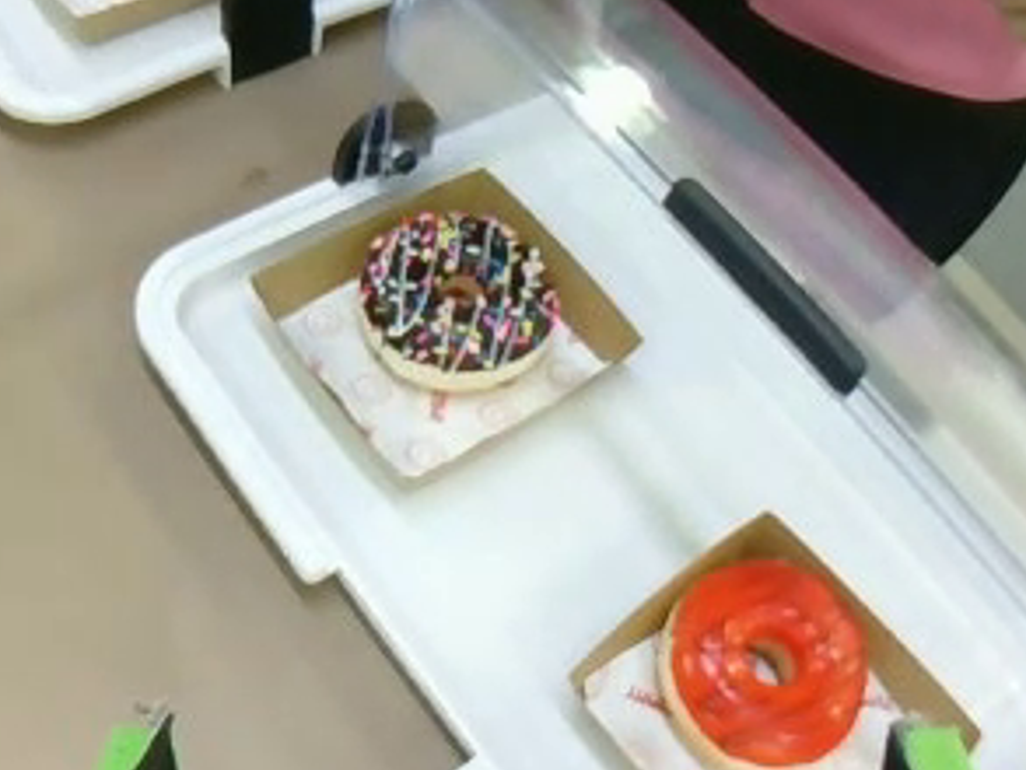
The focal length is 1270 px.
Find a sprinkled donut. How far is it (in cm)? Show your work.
Pixel: (460, 306)
Edge pixels: (362, 302), (555, 302)
Span in the image = 555 - 362 = 193 px
Real span ~ 9.1 cm
Distance from the camera = focal length * real span / span in the image = 1270 * 9.1 / 193 = 59.9 cm
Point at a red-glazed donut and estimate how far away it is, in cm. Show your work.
Pixel: (751, 614)
Edge pixels: (730, 569), (796, 769)
Span in the image = sqrt((796 - 730)**2 + (769 - 569)**2) = 211 px
Real span ~ 9.0 cm
Distance from the camera = focal length * real span / span in the image = 1270 * 9.0 / 211 = 54.2 cm
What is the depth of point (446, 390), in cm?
57.5
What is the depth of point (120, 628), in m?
0.52
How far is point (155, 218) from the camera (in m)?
0.63
